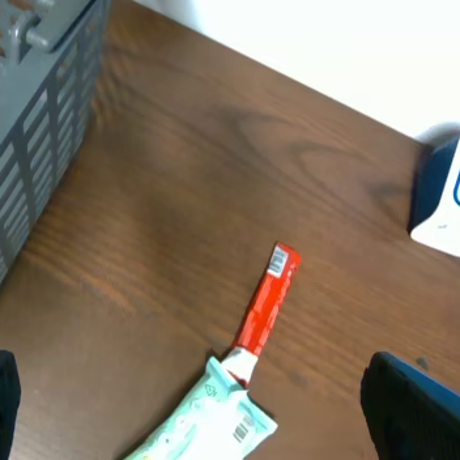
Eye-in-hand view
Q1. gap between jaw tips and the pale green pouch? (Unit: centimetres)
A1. approx. 30.8cm

